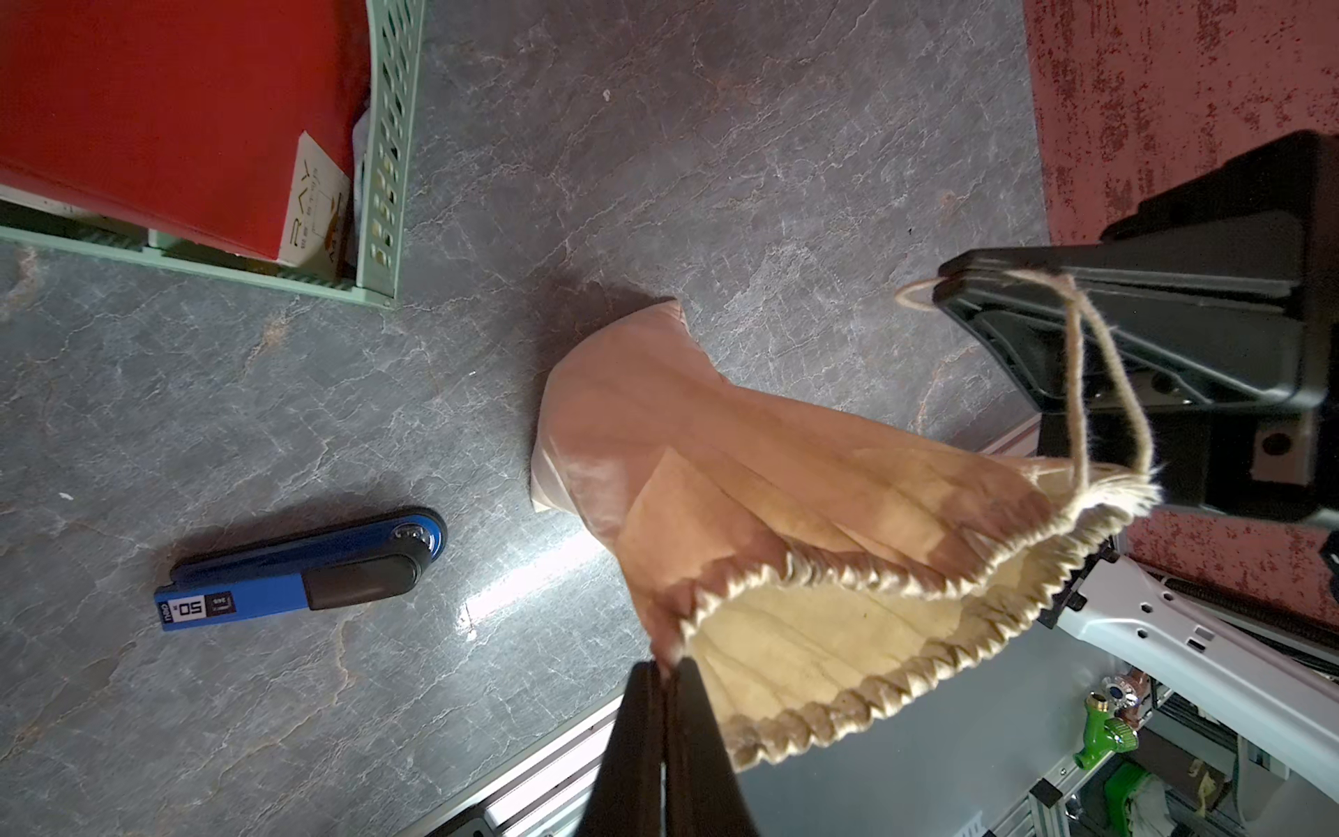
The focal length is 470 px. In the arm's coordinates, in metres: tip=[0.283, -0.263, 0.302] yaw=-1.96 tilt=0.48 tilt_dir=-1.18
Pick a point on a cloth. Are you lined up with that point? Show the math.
Cloth: at (839, 556)
Spot straight below the gripper: (536, 434)
Offset right in the picture ≈ 0.046 m
Offset up in the picture ≈ 0.016 m, ignoring height (the point only appears below the landing spot because of the viewpoint)
Picture right, in the arm's axes = (cos(yaw), sin(yaw)) = (cos(-1.96), sin(-1.96)) = (-0.379, -0.925)
Picture up, in the arm's axes = (-sin(yaw), cos(yaw)) = (0.925, -0.379)
Move = offset right * picture right + offset up * picture up = 0.046 * (-0.379, -0.925) + 0.016 * (0.925, -0.379) = (-0.003, -0.049) m
Target = tip + move = (0.283, -0.263) + (-0.003, -0.049) = (0.280, -0.312) m
Length of the move = sqrt((-0.003)^2 + (-0.049)^2) = 0.049 m
Lined up (within 0.02 m)? 0.049 >= 0.02, so no
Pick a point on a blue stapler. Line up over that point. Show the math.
Blue stapler: at (360, 562)
Spot straight below the gripper: (536, 434)
Offset right in the picture ≈ -0.111 m
Offset up in the picture ≈ -0.059 m
Picture right, in the arm's axes = (cos(yaw), sin(yaw)) = (cos(-1.96), sin(-1.96)) = (-0.379, -0.925)
Picture up, in the arm's axes = (-sin(yaw), cos(yaw)) = (0.925, -0.379)
Move = offset right * picture right + offset up * picture up = -0.111 * (-0.379, -0.925) + (-0.059) * (0.925, -0.379) = (-0.013, 0.125) m
Target = tip + move = (0.283, -0.263) + (-0.013, 0.125) = (0.270, -0.138) m
Length of the move = sqrt((-0.013)^2 + 0.125^2) = 0.126 m
Already lined up (within 0.02 m)? 0.126 >= 0.02, so no
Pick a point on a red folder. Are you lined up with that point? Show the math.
Red folder: at (160, 100)
Spot straight below the gripper: (536, 434)
Offset right in the picture ≈ -0.113 m
Offset up in the picture ≈ 0.128 m
Picture right, in the arm's axes = (cos(yaw), sin(yaw)) = (cos(-1.96), sin(-1.96)) = (-0.379, -0.925)
Picture up, in the arm's axes = (-sin(yaw), cos(yaw)) = (0.925, -0.379)
Move = offset right * picture right + offset up * picture up = -0.113 * (-0.379, -0.925) + 0.128 * (0.925, -0.379) = (0.161, 0.056) m
Target = tip + move = (0.283, -0.263) + (0.161, 0.056) = (0.444, -0.207) m
Length of the move = sqrt(0.161^2 + 0.056^2) = 0.170 m
Lined up (within 0.02 m)? 0.170 >= 0.02, so no
